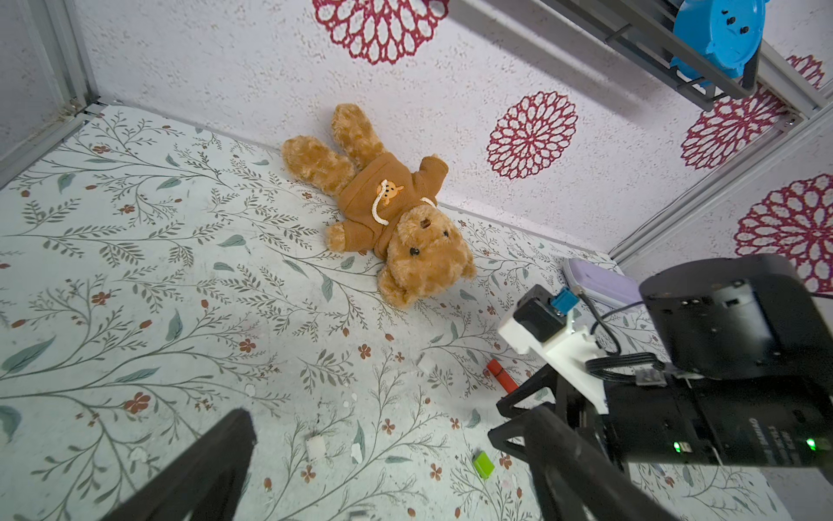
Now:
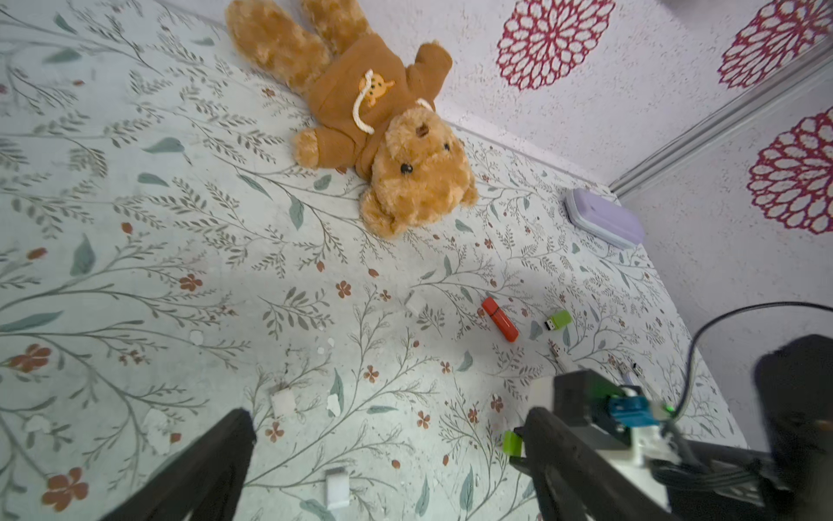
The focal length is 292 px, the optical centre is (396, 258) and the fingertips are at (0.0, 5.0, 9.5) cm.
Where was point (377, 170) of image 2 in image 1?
[391, 253]
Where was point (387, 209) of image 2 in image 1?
[400, 283]
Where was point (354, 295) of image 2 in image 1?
[373, 356]
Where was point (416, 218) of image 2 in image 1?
[424, 290]
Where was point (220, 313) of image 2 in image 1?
[268, 370]
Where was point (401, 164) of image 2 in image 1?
[410, 248]
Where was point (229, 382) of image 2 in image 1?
[273, 428]
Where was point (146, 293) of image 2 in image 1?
[216, 354]
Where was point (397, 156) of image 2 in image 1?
[407, 242]
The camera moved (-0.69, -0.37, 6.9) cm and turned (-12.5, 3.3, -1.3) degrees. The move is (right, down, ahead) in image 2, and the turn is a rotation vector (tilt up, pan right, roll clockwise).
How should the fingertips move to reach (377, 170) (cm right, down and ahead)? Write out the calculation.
Same point in image 1: (391, 253)
Lens distortion: small, but non-square pixels can throw off triangulation
Depth ≈ 32.3 cm
Right of the camera ≈ -2.1 cm
Down from the camera ≈ -9.1 cm
From the fingertips = (right, down, depth) − fingertips = (-2.1, -9.1, 32.3) − (0.0, 5.0, 9.5) = (-2.1, -14.1, 22.8) cm
Would closing now pinch that exact spot? no
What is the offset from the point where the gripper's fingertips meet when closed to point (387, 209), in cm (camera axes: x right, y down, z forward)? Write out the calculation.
Same point in image 1: (400, 283)
Lens distortion: small, but non-square pixels can throw off triangulation
Depth ≈ 32.8 cm
Right of the camera ≈ -1.0 cm
Down from the camera ≈ -5.2 cm
From the fingertips = (right, down, depth) − fingertips = (-1.0, -5.2, 32.8) − (0.0, 5.0, 9.5) = (-1.0, -10.2, 23.3) cm
Would closing now pinch that exact spot? no
